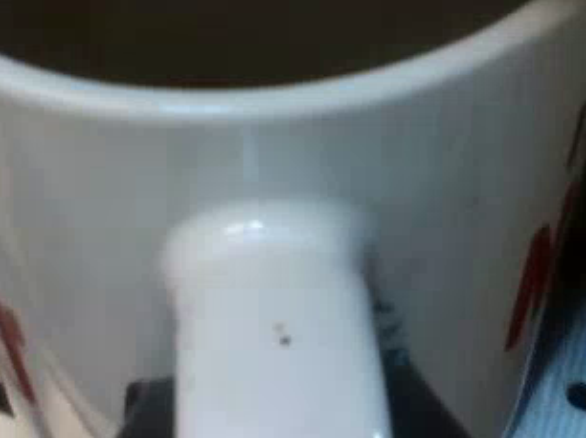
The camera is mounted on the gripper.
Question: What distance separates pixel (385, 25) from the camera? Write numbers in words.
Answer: one hundred sixty-eight millimetres

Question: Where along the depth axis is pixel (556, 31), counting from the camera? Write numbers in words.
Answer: one hundred four millimetres

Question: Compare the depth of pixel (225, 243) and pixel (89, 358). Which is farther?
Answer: pixel (89, 358)

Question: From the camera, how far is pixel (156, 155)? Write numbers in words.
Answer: one hundred millimetres

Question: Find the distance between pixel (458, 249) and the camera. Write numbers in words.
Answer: one hundred twenty millimetres

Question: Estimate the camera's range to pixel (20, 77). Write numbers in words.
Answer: one hundred millimetres

